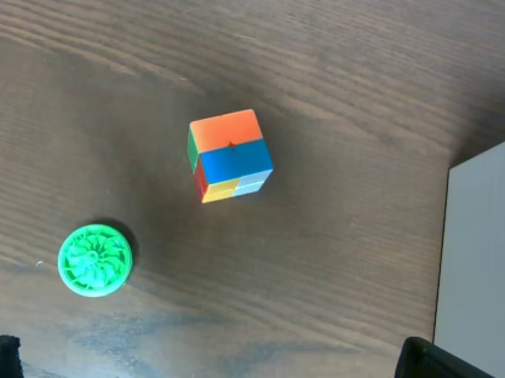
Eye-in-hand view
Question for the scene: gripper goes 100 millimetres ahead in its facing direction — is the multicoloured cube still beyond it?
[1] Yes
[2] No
1
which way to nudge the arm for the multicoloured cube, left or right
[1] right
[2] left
1
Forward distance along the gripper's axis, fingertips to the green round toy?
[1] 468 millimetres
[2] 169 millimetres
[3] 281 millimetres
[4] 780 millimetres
2
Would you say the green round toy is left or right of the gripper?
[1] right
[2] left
2
